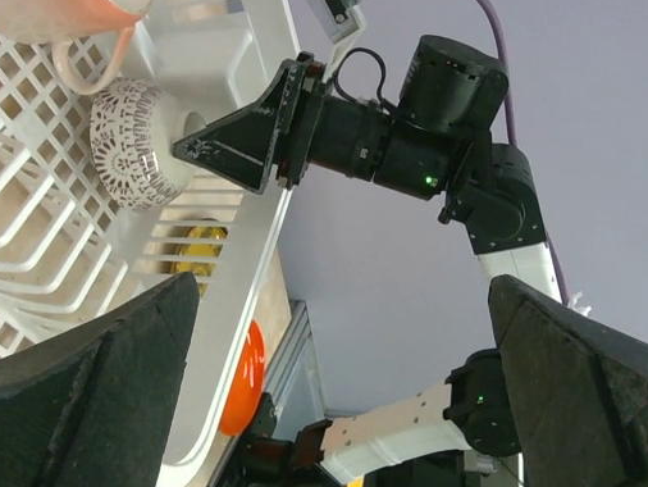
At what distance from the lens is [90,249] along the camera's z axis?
1.281 ft

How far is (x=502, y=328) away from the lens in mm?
136

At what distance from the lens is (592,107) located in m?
0.645

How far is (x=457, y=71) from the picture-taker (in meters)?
0.335

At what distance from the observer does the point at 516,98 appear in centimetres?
66.4

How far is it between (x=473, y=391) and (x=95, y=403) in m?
0.479

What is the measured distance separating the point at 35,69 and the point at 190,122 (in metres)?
0.115

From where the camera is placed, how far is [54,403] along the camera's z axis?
3.15 inches

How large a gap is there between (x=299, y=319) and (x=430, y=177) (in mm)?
595

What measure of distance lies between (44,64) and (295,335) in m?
0.632

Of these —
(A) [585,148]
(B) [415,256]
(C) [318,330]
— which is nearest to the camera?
(A) [585,148]

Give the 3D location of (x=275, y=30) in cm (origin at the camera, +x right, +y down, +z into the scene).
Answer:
(-4.7, -20.9, 48.2)

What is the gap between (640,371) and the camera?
0.252 ft

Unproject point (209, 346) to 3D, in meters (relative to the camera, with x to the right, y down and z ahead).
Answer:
(-0.085, 0.076, 0.378)

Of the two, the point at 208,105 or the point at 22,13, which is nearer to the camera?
the point at 22,13

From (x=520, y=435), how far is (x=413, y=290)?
0.764 meters

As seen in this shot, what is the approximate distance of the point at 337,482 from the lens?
63.5cm

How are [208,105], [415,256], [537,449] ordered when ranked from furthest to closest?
[415,256], [208,105], [537,449]

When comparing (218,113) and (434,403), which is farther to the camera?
(434,403)

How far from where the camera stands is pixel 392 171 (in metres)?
0.381

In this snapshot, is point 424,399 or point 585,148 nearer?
point 424,399

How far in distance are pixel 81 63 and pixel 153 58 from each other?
63 mm

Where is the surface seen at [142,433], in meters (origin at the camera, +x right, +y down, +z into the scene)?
(-0.040, 0.042, 0.114)
